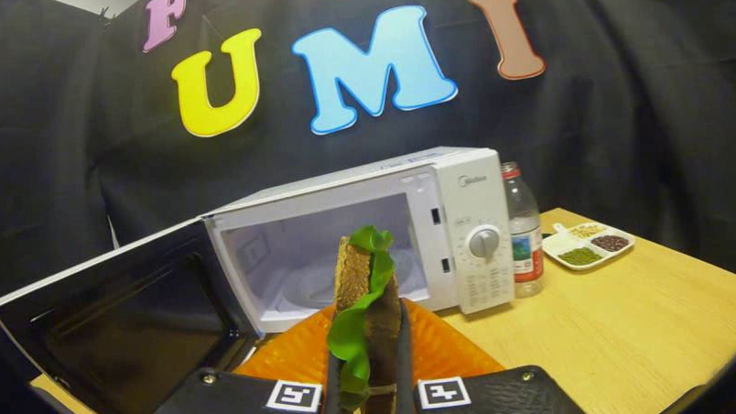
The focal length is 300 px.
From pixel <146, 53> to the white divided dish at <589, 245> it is 135 centimetres.
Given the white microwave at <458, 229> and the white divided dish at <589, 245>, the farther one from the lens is the white divided dish.
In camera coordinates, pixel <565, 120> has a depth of 61 centimetres.
